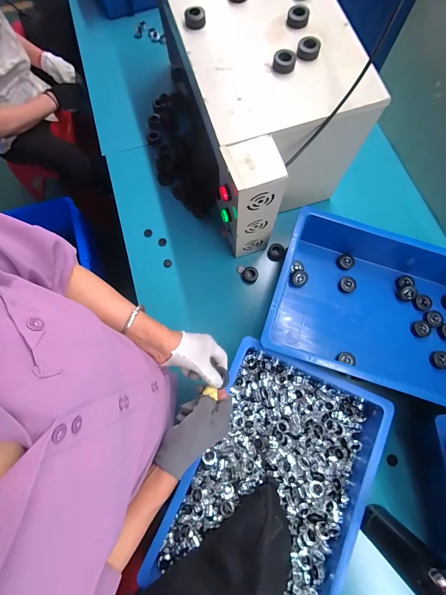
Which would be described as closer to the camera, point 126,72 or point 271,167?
point 271,167

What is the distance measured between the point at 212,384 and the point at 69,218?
104.1cm

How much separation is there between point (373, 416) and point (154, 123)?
2.923ft

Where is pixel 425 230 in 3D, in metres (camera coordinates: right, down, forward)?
(0.555, -0.184, 0.750)

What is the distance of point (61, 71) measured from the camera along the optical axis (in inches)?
36.07

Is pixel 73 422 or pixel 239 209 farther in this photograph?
pixel 239 209

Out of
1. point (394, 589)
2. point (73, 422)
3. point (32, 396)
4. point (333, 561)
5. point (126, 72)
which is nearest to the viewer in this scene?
point (32, 396)

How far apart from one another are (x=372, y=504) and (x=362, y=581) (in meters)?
0.243

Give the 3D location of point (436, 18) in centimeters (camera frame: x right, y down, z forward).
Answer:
(46.8, -61.2, 59.8)

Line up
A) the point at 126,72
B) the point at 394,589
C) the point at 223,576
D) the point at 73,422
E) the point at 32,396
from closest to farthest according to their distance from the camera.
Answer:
the point at 32,396 → the point at 73,422 → the point at 223,576 → the point at 394,589 → the point at 126,72

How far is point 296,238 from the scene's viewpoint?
56.3cm

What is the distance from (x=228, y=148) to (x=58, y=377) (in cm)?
39.6

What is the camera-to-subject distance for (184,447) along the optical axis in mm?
403

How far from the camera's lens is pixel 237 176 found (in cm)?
41.5

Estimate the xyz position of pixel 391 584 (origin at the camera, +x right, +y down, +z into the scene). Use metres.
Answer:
(0.365, 0.622, 0.591)

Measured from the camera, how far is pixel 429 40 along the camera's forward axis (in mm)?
635

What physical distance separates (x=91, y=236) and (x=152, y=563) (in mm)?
1095

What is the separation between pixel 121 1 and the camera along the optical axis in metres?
0.806

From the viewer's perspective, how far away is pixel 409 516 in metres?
0.530

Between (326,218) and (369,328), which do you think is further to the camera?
(369,328)

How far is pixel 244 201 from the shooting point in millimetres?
448

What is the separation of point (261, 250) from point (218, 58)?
38.0 centimetres

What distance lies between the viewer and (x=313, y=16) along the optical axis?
1.608 ft
